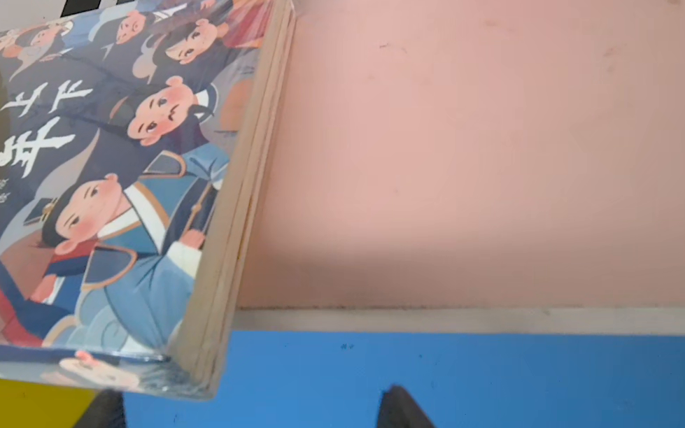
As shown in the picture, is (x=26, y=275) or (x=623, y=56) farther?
(x=623, y=56)

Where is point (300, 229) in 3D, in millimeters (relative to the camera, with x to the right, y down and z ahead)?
(-14, 4, 154)

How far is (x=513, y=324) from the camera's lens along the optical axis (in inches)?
5.13

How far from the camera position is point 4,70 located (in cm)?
20.3

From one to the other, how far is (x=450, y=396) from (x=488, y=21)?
26.9 centimetres

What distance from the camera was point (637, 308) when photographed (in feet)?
0.42

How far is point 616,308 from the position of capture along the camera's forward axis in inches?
5.08

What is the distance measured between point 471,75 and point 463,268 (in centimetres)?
7.1

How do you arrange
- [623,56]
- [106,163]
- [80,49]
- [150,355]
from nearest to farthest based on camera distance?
[150,355] → [106,163] → [623,56] → [80,49]

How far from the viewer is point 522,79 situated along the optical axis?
0.17 meters

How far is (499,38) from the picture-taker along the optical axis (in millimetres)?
181

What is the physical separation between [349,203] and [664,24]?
118 mm

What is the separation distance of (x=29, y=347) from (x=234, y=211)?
0.06 m

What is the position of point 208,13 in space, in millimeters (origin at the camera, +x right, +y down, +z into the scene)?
(-56, -79, 184)

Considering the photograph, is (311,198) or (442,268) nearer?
(442,268)

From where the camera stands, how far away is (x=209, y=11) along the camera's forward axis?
185 mm

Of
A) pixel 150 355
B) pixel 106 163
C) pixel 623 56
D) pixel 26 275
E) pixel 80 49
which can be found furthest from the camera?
pixel 80 49

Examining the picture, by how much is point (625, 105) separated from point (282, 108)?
11.2cm

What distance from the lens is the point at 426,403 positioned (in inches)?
14.94

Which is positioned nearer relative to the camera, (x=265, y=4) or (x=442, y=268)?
(x=442, y=268)

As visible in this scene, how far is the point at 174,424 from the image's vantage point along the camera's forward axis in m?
0.40

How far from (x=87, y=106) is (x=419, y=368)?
30.9 cm

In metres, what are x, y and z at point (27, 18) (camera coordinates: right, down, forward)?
(-0.392, -0.226, 0.503)
